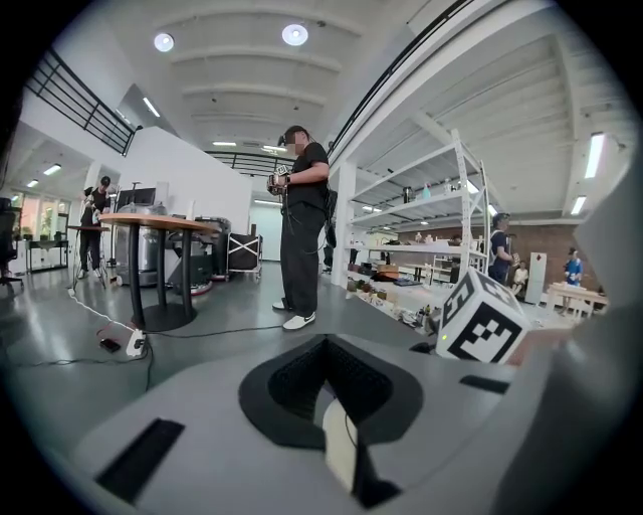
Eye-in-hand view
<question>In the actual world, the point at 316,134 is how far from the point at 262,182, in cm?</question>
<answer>About 323.4 cm</answer>
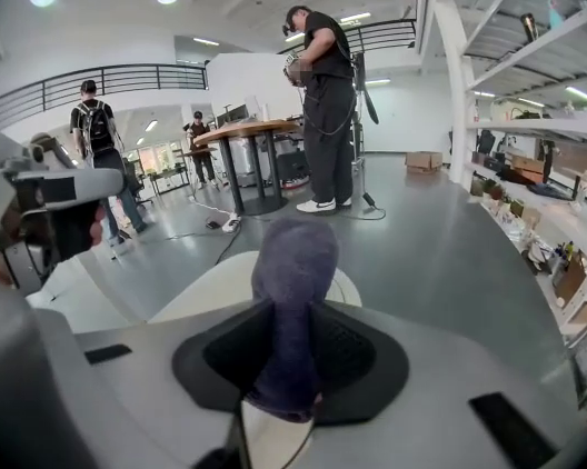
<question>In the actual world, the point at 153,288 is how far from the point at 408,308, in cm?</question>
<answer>About 121.1 cm</answer>
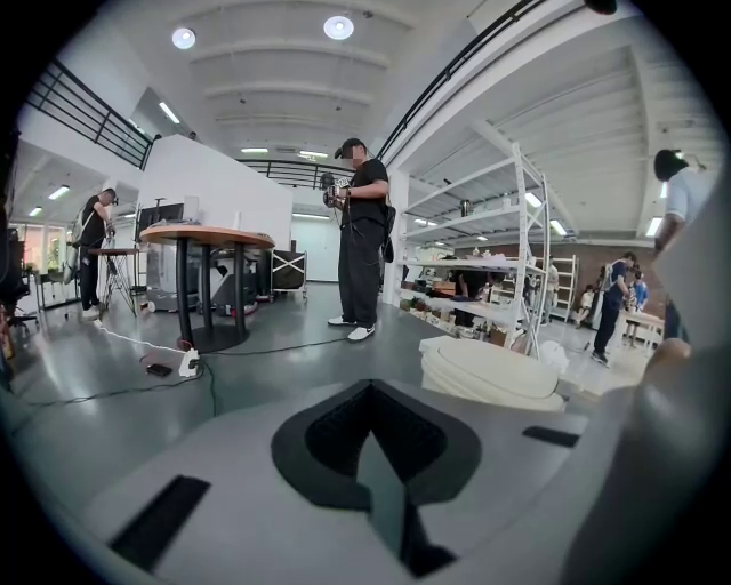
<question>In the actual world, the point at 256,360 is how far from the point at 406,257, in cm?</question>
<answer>About 250.3 cm</answer>
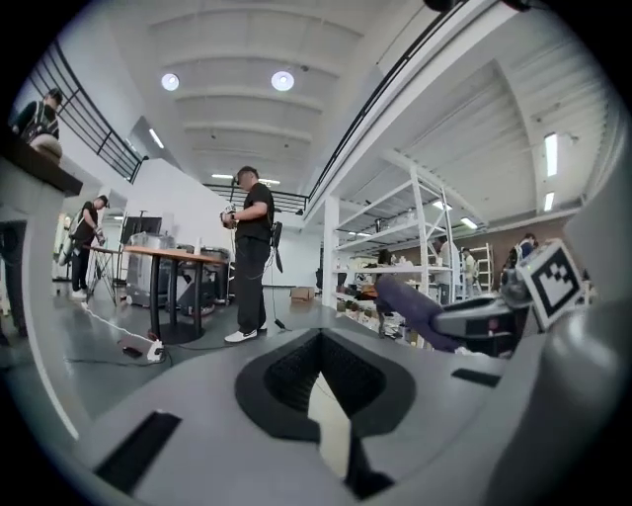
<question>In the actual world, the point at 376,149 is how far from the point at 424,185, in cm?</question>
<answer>About 91.8 cm</answer>
